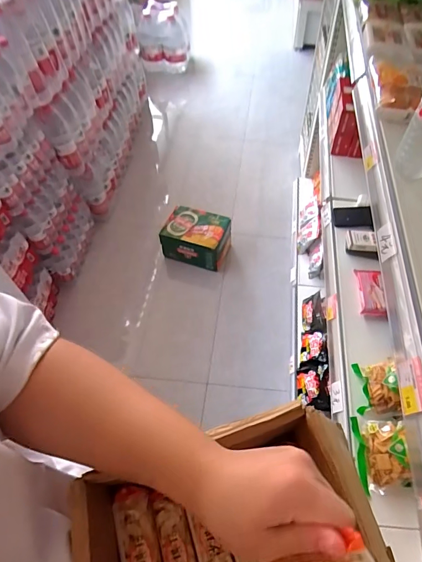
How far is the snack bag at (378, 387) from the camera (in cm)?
85.4
